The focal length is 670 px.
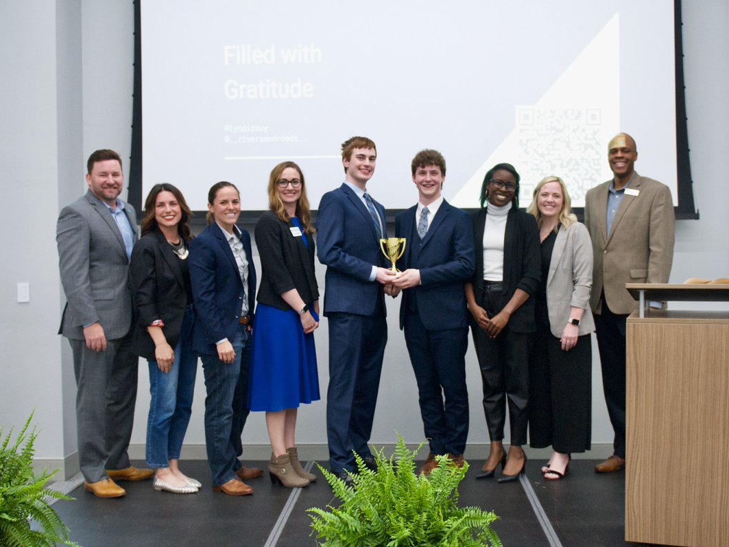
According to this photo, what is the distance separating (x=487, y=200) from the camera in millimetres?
3556

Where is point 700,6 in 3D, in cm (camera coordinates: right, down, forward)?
(208, -165, 410)

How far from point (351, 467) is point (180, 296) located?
1.21m

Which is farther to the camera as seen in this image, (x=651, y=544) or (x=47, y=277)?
(x=47, y=277)

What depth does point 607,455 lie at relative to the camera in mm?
4130

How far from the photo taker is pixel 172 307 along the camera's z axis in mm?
3318

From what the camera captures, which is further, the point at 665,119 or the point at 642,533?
the point at 665,119

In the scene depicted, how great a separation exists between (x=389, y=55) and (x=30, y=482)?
3087mm

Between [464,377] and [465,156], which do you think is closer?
[464,377]

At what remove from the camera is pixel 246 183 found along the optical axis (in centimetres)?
423

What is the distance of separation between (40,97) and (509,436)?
3.45 metres

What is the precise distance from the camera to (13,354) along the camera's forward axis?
3973mm

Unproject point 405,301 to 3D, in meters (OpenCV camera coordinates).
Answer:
(0.22, 0.15, 3.58)

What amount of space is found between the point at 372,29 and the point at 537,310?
203cm

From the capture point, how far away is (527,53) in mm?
4099

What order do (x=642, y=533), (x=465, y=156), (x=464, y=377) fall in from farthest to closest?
(x=465, y=156)
(x=464, y=377)
(x=642, y=533)

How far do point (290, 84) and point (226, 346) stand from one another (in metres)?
1.81

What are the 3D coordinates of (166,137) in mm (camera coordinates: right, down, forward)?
(-1240, -853, 4233)

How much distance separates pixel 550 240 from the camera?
3.50 metres

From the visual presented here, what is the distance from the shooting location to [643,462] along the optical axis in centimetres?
240

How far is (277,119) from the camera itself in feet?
13.8

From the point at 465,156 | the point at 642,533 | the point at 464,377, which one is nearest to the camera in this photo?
the point at 642,533

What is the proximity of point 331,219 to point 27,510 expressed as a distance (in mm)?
1840
